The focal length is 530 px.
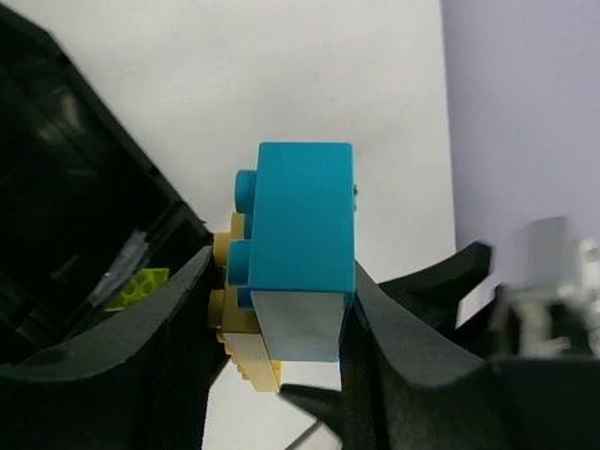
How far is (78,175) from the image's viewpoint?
385 mm

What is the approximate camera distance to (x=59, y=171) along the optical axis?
0.375 metres

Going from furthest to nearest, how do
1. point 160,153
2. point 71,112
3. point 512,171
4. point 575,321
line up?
point 512,171
point 160,153
point 71,112
point 575,321

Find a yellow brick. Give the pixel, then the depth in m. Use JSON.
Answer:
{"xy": [240, 325], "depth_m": 0.125}

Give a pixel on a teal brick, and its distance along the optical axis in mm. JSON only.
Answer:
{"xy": [301, 231], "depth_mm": 99}

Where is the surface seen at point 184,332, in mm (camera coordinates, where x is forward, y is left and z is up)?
(99, 21, -20)

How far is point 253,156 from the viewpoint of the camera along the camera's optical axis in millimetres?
513

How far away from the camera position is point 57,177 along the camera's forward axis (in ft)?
1.227

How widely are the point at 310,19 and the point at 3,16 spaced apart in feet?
1.083

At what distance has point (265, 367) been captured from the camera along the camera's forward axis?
154 mm

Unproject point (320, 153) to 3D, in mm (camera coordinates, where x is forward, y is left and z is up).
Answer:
(100, -4, 14)

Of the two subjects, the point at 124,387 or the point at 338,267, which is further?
the point at 338,267

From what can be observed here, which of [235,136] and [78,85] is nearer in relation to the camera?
[78,85]

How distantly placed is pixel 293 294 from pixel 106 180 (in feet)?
1.118

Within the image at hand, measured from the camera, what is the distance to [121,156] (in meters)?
0.348

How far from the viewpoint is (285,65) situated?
0.527 metres

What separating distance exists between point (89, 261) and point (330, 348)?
10.92 inches

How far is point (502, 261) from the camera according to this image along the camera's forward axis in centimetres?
86.2

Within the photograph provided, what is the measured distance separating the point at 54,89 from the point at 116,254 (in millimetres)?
119
